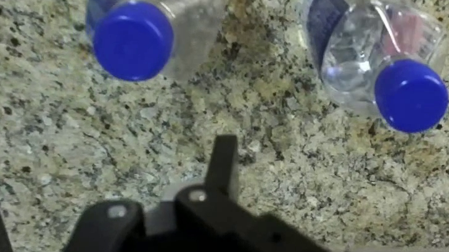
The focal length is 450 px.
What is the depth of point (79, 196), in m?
0.422
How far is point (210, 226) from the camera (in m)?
0.102
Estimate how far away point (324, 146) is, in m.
0.417
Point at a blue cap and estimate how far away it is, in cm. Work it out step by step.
Location: (135, 36)
Endpoints: (106, 69), (163, 13)
Span in pixels = sqrt((163 - 106)^2 + (69 - 13)^2) = 80 px
Actual span ≈ 3.3 cm
Depth = focal length * actual span / span in pixels = 450 * 3.3 / 80 = 18.6 cm
